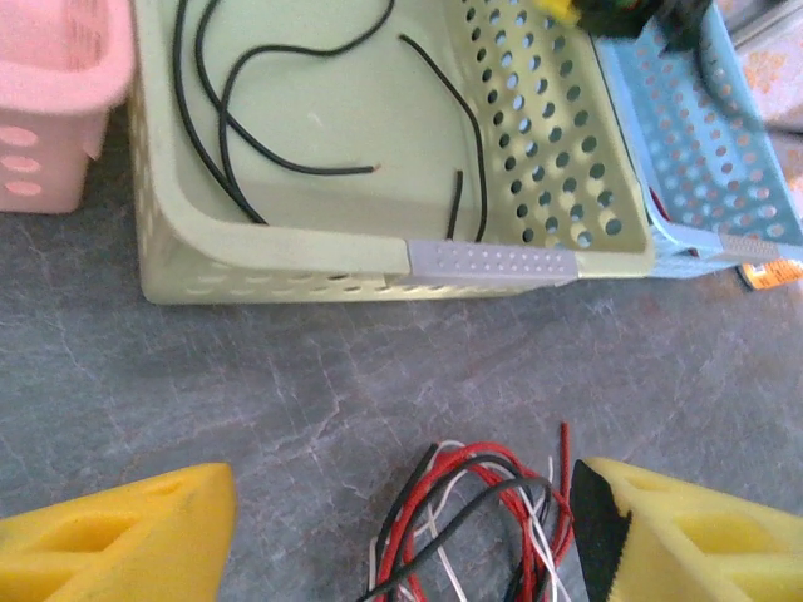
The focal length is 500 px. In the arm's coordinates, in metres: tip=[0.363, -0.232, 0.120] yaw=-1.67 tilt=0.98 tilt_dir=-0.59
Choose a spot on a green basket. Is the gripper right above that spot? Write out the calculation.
Green basket: pixel (540, 138)
Going straight down, the gripper lands at: (233, 489)
Offset right in the picture ≈ 0.129 m
Offset up in the picture ≈ 0.177 m
Picture right, in the arm's axes = (cos(yaw), sin(yaw)) = (cos(-1.67), sin(-1.67)) = (-0.099, -0.995)
Picture up, in the arm's axes = (-sin(yaw), cos(yaw)) = (0.995, -0.099)
Move = offset right × picture right + offset up × picture up = 0.129 × (-0.099, -0.995) + 0.177 × (0.995, -0.099) = (0.163, -0.146) m
Goal = tip + move = (0.363, -0.232) + (0.163, -0.146) = (0.526, -0.378) m
Length of the move = √(0.163² + (-0.146)²) = 0.219 m
Lined up (within 0.02 m)? 0.219 ≥ 0.02, so no
